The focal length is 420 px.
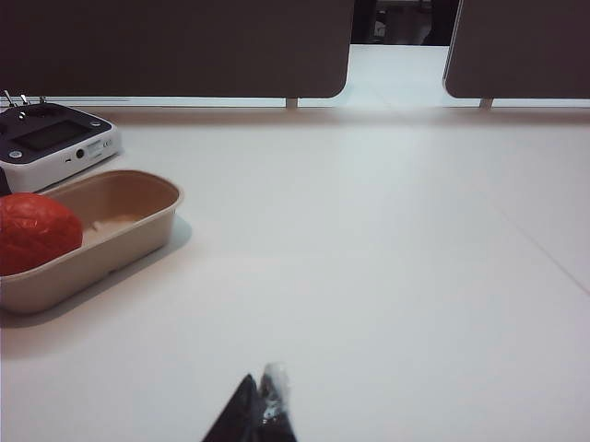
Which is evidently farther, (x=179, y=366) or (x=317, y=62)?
(x=317, y=62)

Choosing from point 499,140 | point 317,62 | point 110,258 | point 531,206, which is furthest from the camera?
point 317,62

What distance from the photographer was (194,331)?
0.315 metres

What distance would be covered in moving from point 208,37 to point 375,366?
0.614 metres

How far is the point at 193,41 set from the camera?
27.78 inches

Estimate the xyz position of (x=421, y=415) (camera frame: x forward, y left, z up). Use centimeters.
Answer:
(26.4, -7.6, -12.3)

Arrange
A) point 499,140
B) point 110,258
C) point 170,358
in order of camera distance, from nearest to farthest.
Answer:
point 170,358 → point 110,258 → point 499,140

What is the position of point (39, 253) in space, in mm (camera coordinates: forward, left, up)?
(319, 197, -26)

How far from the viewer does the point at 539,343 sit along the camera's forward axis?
1.049 feet

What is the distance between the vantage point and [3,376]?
0.274m

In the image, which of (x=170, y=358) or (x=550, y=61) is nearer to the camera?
(x=170, y=358)

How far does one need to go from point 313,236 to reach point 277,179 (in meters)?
0.138

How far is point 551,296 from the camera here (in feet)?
1.205

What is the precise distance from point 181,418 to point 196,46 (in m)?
0.623

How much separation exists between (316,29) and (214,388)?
0.629 metres

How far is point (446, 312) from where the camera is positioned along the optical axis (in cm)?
34.4

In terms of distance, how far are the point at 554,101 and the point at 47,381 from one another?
3.332ft

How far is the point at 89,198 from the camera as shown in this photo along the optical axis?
0.418 metres

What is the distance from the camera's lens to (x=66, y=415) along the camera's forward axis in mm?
253

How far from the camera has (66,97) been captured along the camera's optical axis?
2.426 ft

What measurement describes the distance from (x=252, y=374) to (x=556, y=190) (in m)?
0.472

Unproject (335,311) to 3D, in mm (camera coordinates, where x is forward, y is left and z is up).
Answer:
(339, -28, -75)
